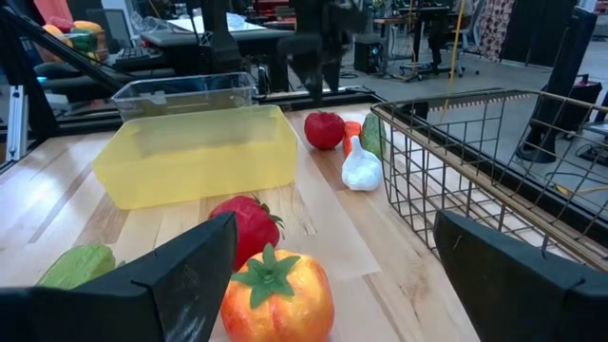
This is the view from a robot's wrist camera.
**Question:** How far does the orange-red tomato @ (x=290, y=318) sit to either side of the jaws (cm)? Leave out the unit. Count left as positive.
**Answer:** 2.1

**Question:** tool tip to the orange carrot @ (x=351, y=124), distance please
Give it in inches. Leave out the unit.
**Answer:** 17.5

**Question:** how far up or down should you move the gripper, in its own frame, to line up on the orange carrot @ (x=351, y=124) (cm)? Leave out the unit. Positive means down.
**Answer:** 5.5

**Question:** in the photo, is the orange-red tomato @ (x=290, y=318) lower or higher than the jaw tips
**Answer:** lower

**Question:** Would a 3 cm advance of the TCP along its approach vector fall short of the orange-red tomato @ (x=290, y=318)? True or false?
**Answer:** true

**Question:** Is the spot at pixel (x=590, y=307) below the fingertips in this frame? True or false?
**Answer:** true

